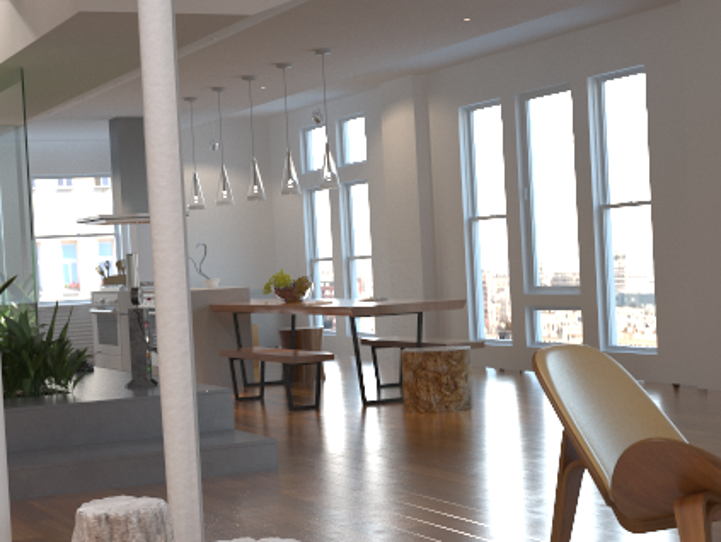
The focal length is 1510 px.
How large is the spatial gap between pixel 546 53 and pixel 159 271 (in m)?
8.37

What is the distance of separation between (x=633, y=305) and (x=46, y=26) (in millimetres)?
5434

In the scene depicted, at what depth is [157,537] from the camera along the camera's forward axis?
12.8 feet

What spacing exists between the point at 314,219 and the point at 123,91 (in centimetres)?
458

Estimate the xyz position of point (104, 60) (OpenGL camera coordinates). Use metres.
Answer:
(-1.50, 1.24, -8.92)

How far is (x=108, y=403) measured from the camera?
7742mm

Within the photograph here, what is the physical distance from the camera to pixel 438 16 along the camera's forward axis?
9.59 meters

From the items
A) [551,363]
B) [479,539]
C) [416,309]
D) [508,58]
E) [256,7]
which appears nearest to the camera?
[551,363]

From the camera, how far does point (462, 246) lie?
13670 millimetres

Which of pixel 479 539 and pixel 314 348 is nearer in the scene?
pixel 479 539

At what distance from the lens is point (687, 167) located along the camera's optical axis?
10485 millimetres

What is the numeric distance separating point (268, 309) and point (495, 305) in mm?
2556

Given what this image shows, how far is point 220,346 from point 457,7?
4.55 m

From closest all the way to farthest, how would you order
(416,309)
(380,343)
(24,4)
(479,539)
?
(479,539) < (24,4) < (416,309) < (380,343)

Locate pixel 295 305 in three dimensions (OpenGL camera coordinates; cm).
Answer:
(-48, -26, -1112)

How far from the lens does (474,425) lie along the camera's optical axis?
8.97 metres

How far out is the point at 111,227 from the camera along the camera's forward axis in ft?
57.7

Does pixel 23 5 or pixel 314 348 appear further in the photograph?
pixel 314 348

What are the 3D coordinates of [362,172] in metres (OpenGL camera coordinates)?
(0.02, 1.00, -15.49)

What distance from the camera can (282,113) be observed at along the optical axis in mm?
17119

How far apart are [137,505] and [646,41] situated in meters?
7.96

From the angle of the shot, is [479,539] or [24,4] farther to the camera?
[24,4]

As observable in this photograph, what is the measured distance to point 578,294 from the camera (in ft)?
39.4
